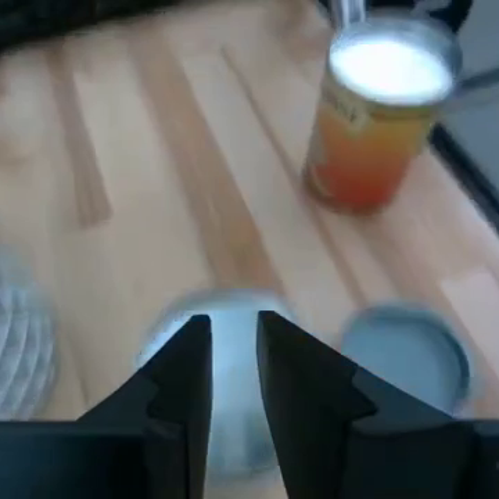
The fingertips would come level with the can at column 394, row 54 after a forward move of 0.16 m.
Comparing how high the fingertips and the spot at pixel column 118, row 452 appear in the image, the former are higher.
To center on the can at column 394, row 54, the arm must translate right.
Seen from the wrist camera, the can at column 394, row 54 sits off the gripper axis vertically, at 0.07 m up.
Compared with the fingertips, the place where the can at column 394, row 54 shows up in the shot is higher.
